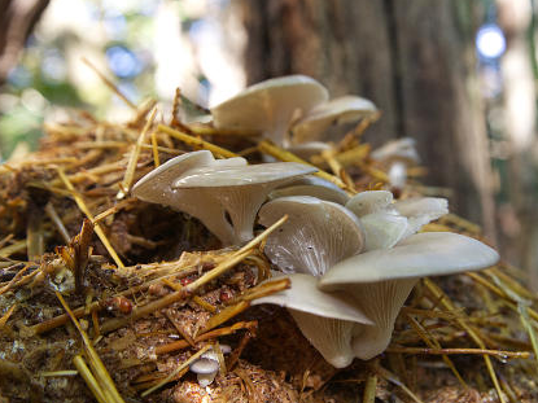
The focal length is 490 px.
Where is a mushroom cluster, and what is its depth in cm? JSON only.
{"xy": [319, 223], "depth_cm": 18.8}
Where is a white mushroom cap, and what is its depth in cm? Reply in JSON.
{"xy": [398, 279], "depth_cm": 16.1}
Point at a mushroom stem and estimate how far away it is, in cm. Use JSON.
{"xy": [379, 312], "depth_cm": 18.2}
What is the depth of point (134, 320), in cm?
17.6
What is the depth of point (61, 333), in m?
0.17
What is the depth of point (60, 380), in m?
0.16
